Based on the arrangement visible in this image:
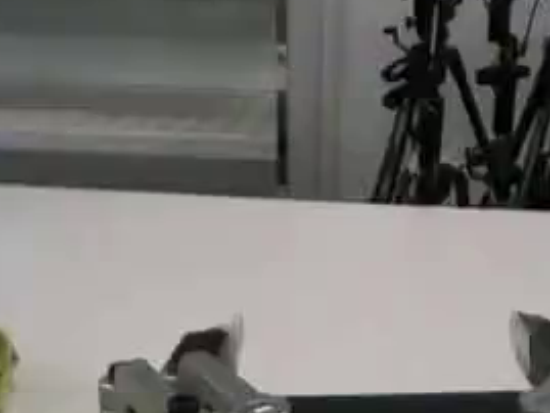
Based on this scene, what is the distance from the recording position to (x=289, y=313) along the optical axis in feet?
1.70

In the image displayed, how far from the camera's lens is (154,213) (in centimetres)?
71.4

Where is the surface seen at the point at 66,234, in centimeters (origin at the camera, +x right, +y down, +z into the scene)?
(-19.2, 2.6, 66.8)

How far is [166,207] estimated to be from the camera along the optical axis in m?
0.73

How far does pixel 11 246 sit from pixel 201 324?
234mm

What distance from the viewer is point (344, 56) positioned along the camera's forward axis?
5.443 feet

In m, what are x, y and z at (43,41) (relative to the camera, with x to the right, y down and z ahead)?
(-0.520, -0.376, 1.622)

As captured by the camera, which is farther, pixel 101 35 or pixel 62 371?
pixel 101 35

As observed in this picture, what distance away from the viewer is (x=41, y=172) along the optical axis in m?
1.68

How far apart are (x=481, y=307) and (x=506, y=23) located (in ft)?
2.70

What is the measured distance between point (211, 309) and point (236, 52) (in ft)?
3.63

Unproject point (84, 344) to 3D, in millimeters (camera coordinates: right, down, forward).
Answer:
(-128, 95, 489)

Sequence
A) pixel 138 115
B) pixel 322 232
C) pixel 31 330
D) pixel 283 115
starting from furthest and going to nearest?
pixel 138 115 → pixel 283 115 → pixel 322 232 → pixel 31 330

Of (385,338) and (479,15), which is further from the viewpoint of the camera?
(479,15)

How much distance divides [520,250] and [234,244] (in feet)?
0.87

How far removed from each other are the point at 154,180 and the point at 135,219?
0.94m

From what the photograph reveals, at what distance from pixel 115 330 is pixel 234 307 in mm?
86

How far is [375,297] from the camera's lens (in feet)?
1.76

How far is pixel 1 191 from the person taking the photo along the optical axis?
2.580 ft

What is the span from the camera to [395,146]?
127.2 cm

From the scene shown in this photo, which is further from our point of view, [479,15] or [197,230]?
[479,15]

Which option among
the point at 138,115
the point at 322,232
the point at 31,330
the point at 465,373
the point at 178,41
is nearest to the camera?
the point at 465,373

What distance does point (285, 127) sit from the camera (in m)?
1.09
